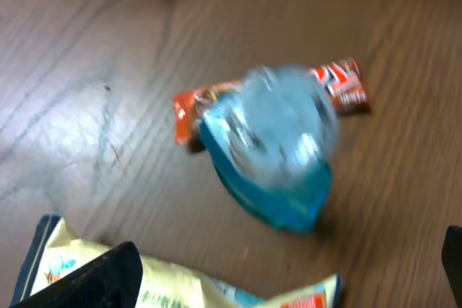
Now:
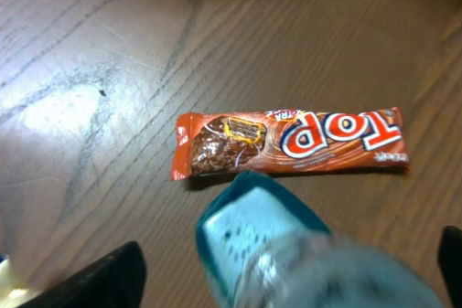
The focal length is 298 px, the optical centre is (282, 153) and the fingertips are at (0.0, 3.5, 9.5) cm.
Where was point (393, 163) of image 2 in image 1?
[356, 103]
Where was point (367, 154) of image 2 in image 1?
[333, 100]
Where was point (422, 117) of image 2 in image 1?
[377, 62]
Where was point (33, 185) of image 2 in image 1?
[67, 169]
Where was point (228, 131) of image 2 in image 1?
[215, 97]
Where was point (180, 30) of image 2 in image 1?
[162, 26]
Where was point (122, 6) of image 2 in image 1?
[111, 15]
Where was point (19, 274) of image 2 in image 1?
[74, 231]
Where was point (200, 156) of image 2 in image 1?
[197, 121]
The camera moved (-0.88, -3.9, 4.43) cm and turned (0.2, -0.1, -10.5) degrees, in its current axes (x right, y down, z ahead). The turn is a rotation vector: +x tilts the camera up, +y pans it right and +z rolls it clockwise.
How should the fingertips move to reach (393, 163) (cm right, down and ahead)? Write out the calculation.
Same point in image 1: (356, 103)
Lens distortion: small
Corrected for the turn = (356, 103) rotated by (-0.2, 0.1, 10.5) degrees = (364, 118)
Shift in y = 118 − 163 = -45 px
Pixels from centre = 118 − 153 = -35 px
Depth = (focal length × move down − pixels from centre × move ahead) / shift = (298 × (-3.9) − (-35) × 4.43) / (-45) = (-1162.2 − (-155.05)) / (-45) = -1007.15 / (-45) = 22.4 cm
Right of the camera = (x − centre x) × depth / focal length = (393 − 282) × 22.4 / 298 = 8.3 cm
Down from the camera = (y − centre y) × depth / focal length = (163 − 153) × 22.4 / 298 = 0.8 cm
Offset = (right, down, depth) − fingertips = (8.3, 0.8, 22.4) − (0.0, 3.5, 9.5) = (8.3, -2.7, 12.9) cm
Between the fingers? no
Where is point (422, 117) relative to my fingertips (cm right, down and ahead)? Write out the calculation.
Same point in image 1: (377, 62)
Lens distortion: small
Corrected for the turn = (377, 62) rotated by (-0.2, 0.1, 10.5) degrees = (392, 82)
Shift in y = 82 − 117 = -35 px
Pixels from centre = 82 − 153 = -71 px
Depth = (focal length × move down − pixels from centre × move ahead) / shift = (298 × (-3.9) − (-71) × 4.43) / (-35) = (-1162.2 − (-314.53)) / (-35) = -847.67 / (-35) = 24.2 cm
Right of the camera = (x − centre x) × depth / focal length = (422 − 282) × 24.2 / 298 = 11.4 cm
Down from the camera = (y − centre y) × depth / focal length = (117 − 153) × 24.2 / 298 = -2.9 cm
Offset = (right, down, depth) − fingertips = (11.4, -2.9, 24.2) − (0.0, 3.5, 9.5) = (11.4, -6.4, 14.7) cm
Between the fingers? no
